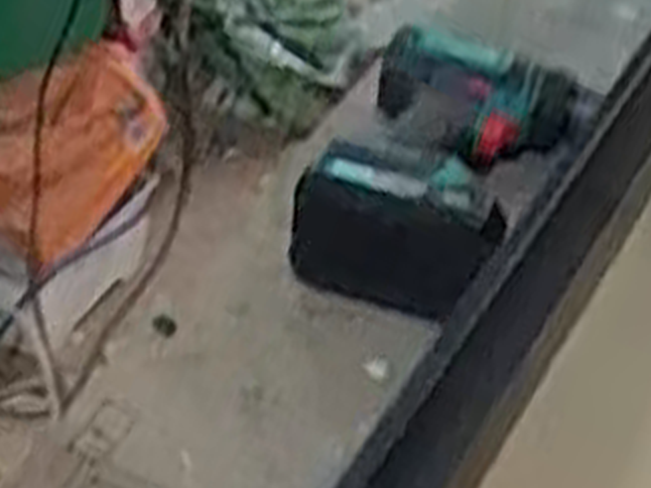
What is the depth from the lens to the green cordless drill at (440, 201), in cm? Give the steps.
Opposite edges: (508, 50), (343, 298)
Actual size parallel to the image plane: about 17.9 cm
Size in pixels = sqrt((508 - 343)^2 + (298 - 50)^2) = 298 px
Focal length: about 1520 px
Distance = focal length * actual size / size in pixels = 1520 * 17.9 / 298 = 91.3 cm
